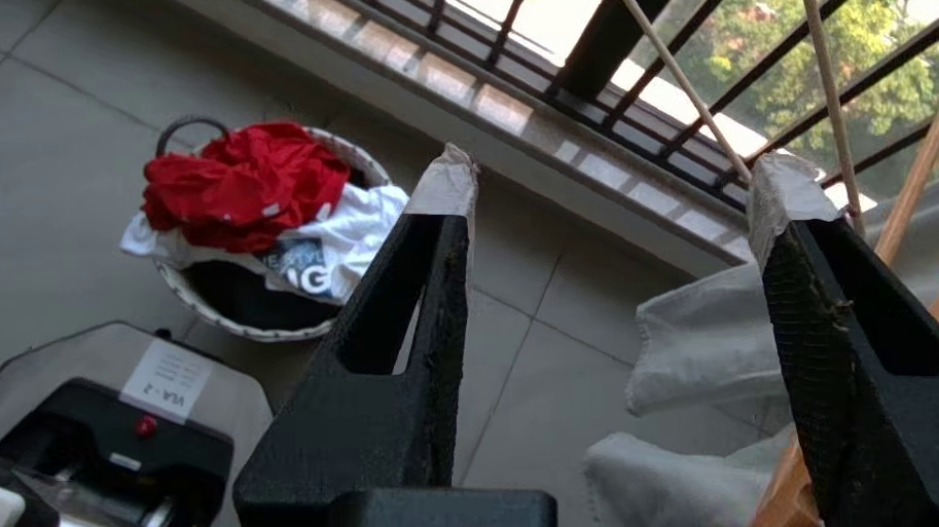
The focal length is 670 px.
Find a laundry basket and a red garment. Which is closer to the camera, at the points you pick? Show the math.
Laundry basket: at (368, 174), depth: about 116.2 cm
Red garment: at (236, 194), depth: about 96.5 cm
Compare the depths: 96.5 < 116.2
Closer to the camera: red garment
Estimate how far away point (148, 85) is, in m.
1.403
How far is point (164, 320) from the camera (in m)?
1.281
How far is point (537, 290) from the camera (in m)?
1.488
